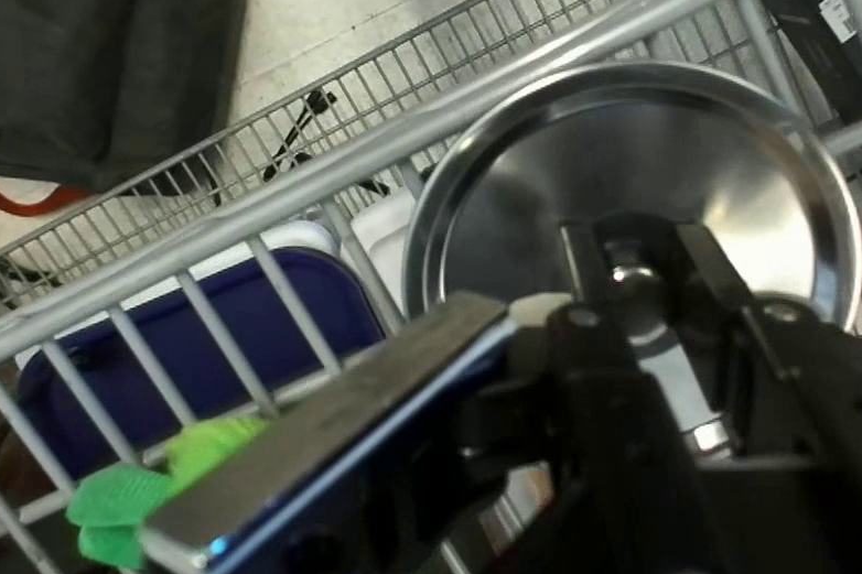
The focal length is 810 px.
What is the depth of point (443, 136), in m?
0.18
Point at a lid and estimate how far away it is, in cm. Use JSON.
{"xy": [633, 154], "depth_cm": 17.2}
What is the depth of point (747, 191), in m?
0.17
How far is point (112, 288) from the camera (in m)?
0.20
